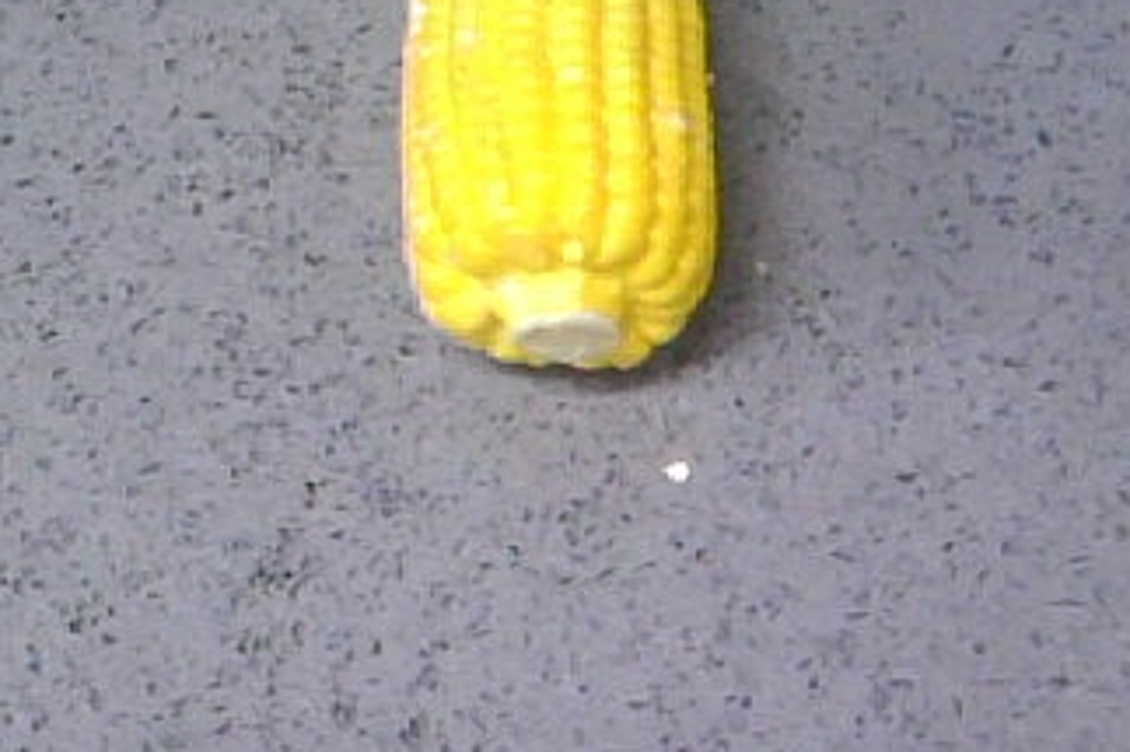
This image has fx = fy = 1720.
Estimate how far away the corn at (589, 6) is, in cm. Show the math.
True span ≈ 4.9 cm
Opposite edges: (411, 6), (701, 6)
Span in the image = 701 - 411 = 290 px
Distance from the camera = focal length · true span / span in the image = 1720 · 4.9 / 290 = 29.1 cm
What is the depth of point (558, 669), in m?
0.27
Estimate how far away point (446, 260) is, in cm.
26.9
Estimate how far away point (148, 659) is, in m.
0.27
